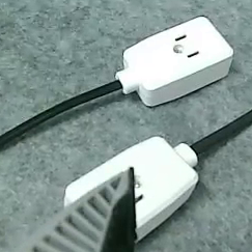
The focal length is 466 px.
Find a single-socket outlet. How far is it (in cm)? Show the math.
Position in the image: (175, 60)
Edges: (123, 86), (225, 40)
Size in pixels = √((225 − 123)² + (86 − 40)²) = 112 px
True size ≈ 5.5 cm
Depth = focal length × true size / size in pixels = 466 × 5.5 / 112 = 22.9 cm
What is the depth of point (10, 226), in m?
0.184
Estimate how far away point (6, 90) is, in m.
0.222
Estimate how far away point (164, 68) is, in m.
0.218
